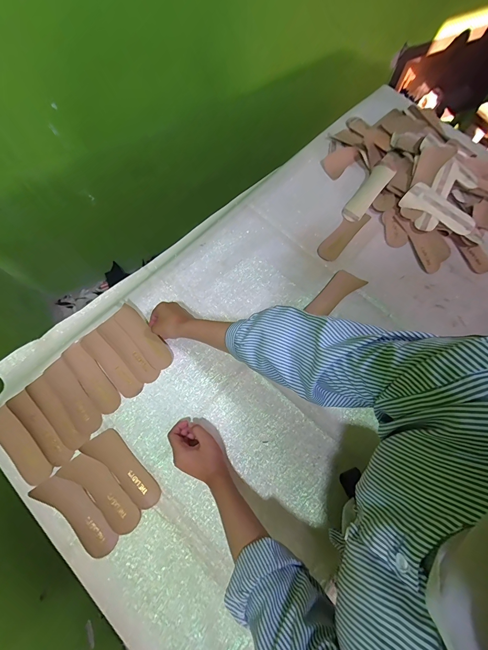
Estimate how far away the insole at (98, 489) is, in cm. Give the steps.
Edges: (70, 461), (137, 525)
Physical size ≈ 15.3 cm
Size in pixels = sqrt((137 - 70)^2 + (525 - 461)^2) = 93 px
Focal length ≈ 310 px
Depth = focal length * physical size / size in pixels = 310 * 15.3 / 93 = 51.0 cm
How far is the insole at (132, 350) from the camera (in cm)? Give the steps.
Edges: (103, 323), (153, 381)
Physical size ≈ 14.7 cm
Size in pixels = sqrt((153 - 103)^2 + (381 - 323)^2) = 77 px
Depth = focal length * physical size / size in pixels = 310 * 14.7 / 77 = 59.2 cm
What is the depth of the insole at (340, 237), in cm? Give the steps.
Edges: (365, 214), (325, 260)
Physical size ≈ 13.6 cm
Size in pixels = sqrt((365 - 325)^2 + (260 - 214)^2) = 61 px
Depth = focal length * physical size / size in pixels = 310 * 13.6 / 61 = 69.1 cm
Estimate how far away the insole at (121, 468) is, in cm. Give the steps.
Edges: (93, 438), (158, 501)
Physical size ≈ 15.6 cm
Size in pixels = sqrt((158 - 93)^2 + (501 - 438)^2) = 91 px
Depth = focal length * physical size / size in pixels = 310 * 15.6 / 91 = 53.1 cm
